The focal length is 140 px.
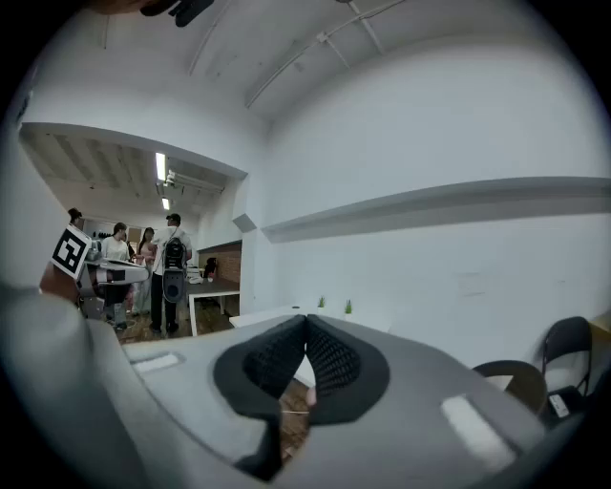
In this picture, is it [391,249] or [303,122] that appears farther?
[303,122]

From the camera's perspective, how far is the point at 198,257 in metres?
5.22

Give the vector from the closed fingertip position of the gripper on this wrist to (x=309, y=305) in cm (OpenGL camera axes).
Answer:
(3.6, -46.5, -105.7)

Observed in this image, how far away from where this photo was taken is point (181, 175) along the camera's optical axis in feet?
8.27

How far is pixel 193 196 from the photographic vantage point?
4.09m

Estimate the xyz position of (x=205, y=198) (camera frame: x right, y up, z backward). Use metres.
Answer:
(-3.517, 1.606, -4.317)

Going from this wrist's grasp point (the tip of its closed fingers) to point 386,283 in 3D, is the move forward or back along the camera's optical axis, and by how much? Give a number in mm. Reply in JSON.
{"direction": "forward", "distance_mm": 691}

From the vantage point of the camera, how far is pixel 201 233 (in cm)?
455.8

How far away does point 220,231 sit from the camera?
287.0cm

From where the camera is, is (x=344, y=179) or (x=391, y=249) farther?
(x=344, y=179)

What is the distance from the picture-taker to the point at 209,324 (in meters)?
2.03

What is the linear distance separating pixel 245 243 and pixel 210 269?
6.615 feet

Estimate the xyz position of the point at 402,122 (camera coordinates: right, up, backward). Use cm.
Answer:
(59.8, 75.6, -63.6)

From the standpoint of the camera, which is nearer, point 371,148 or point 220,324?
point 371,148

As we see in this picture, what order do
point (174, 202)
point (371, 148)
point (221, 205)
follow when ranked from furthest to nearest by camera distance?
point (174, 202) → point (221, 205) → point (371, 148)

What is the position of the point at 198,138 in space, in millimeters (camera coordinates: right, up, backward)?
(-1168, 1146, -1124)

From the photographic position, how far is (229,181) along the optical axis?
9.739ft

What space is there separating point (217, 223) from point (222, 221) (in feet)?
1.57

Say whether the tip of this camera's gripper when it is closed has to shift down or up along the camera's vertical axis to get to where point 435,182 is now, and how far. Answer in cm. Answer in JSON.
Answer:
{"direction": "up", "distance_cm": 35.3}

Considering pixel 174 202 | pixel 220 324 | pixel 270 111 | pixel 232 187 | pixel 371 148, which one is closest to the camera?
pixel 371 148

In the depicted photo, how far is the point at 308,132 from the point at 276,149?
0.55 m

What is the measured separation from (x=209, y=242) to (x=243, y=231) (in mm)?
2537

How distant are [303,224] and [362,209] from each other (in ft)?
1.91

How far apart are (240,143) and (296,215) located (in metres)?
1.29

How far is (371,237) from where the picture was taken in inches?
35.45

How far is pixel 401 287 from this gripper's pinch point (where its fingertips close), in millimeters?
866

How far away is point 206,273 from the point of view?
282.3cm
